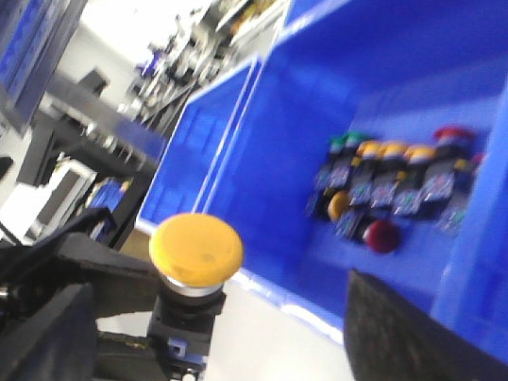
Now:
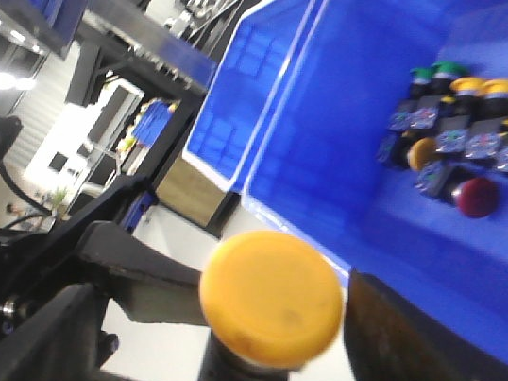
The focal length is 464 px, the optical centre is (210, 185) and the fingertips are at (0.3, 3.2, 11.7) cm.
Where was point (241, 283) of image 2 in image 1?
[173, 238]
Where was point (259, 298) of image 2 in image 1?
[184, 246]
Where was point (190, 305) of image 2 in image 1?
[143, 291]
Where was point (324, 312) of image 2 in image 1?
[229, 254]
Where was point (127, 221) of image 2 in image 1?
[93, 236]
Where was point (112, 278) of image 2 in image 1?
[83, 271]
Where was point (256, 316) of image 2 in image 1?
[185, 257]
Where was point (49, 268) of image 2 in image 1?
[28, 268]
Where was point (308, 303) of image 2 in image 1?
[219, 250]
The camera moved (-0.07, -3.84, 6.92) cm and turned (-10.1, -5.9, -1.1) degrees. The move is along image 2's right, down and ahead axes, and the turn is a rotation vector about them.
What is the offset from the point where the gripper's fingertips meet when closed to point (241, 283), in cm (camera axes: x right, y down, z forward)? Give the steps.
Match in image 1: (173, 238)
Lens distortion: small
With the camera's turn undone = (173, 238) rotated by (10.1, 5.9, 1.1) degrees = (221, 156)
Shift in y = 156 - 283 = -127 px
Pixels from centre = 156 - 185 = -29 px
Depth = (focal length * move down - pixels from centre * move ahead) / shift = (464 * (-3.84) - (-29) * 6.92) / (-127) = (-1781.76 - (-200.68)) / (-127) = -1581.08 / (-127) = 12.4 cm
Right of the camera = (x - centre x) * depth / focal length = (241 - 210) * 12.4 / 464 = 0.8 cm
Down from the camera = (y - centre y) * depth / focal length = (283 - 185) * 12.4 / 464 = 2.6 cm
Offset = (right, down, depth) - fingertips = (0.8, 2.6, 12.4) - (0.3, 3.2, 11.7) = (0.5, -0.6, 0.7) cm
Would closing now pinch that exact spot? maybe
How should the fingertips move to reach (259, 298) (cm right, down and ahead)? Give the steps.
Match in image 1: (184, 246)
Lens distortion: small
With the camera's turn undone = (184, 246) rotated by (10.1, 5.9, 1.1) degrees = (232, 164)
Shift in y = 164 - 298 = -134 px
Pixels from centre = 164 - 185 = -21 px
Depth = (focal length * move down - pixels from centre * move ahead) / shift = (464 * (-3.84) - (-21) * 6.92) / (-134) = (-1781.76 - (-145.32)) / (-134) = -1636.44 / (-134) = 12.2 cm
Right of the camera = (x - centre x) * depth / focal length = (259 - 210) * 12.2 / 464 = 1.3 cm
Down from the camera = (y - centre y) * depth / focal length = (298 - 185) * 12.2 / 464 = 3.0 cm
Offset = (right, down, depth) - fingertips = (1.3, 3.0, 12.2) - (0.3, 3.2, 11.7) = (1.0, -0.2, 0.5) cm
Would closing now pinch that exact spot? maybe
